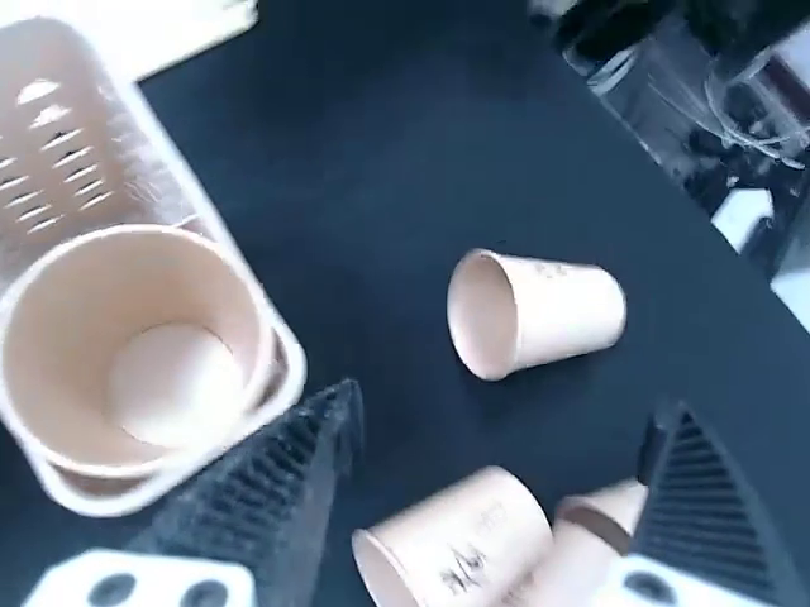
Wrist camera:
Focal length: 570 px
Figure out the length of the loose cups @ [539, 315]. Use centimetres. approximately 11.1 cm
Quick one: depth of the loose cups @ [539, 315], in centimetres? approximately 32.2 cm
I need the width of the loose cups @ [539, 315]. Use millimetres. approximately 64 mm
